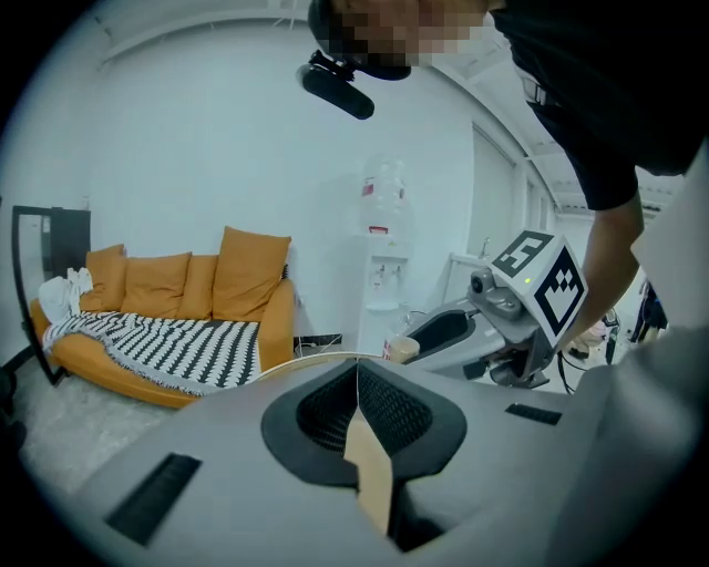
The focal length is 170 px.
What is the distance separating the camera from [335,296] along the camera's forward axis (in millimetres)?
1278

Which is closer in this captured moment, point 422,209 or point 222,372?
point 222,372

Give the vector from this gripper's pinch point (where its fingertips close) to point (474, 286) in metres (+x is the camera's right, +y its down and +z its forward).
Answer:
(0.123, -0.047, 0.053)

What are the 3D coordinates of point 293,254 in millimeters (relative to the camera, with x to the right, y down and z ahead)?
(-429, -181, 1103)

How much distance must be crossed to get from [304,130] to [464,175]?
5.344 ft

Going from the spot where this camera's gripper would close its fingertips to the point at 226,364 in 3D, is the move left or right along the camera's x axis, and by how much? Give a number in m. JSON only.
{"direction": "left", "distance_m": 0.476}

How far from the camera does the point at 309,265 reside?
1.16 metres

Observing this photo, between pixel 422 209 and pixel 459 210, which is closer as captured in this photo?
pixel 422 209

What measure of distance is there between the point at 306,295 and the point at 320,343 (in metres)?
0.45

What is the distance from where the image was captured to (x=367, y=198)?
0.98 m

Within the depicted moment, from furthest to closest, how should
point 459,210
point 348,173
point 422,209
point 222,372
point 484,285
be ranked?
point 459,210 > point 422,209 > point 348,173 > point 222,372 > point 484,285

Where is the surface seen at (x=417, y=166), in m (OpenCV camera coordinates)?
(0.530, -0.988, 1.246)

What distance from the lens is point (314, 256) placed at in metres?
1.15

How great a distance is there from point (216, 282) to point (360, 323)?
0.89 meters

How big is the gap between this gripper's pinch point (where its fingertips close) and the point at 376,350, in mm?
1114

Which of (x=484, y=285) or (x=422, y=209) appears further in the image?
(x=422, y=209)

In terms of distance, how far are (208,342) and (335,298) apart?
34.36 inches

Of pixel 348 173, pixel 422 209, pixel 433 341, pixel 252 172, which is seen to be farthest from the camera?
pixel 422 209

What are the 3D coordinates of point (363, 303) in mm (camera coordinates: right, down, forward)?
(50, 144, 1015)

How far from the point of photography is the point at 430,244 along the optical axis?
1.48 m

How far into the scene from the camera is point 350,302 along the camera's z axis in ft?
3.90

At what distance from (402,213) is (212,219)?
1.24m

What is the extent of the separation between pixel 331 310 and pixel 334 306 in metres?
0.04

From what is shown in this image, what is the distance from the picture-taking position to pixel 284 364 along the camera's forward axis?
450 millimetres

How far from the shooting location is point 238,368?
1.604 feet

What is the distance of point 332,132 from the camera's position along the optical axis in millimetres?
969

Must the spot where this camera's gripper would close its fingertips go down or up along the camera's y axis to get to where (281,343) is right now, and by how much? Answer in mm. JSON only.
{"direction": "down", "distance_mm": 137}
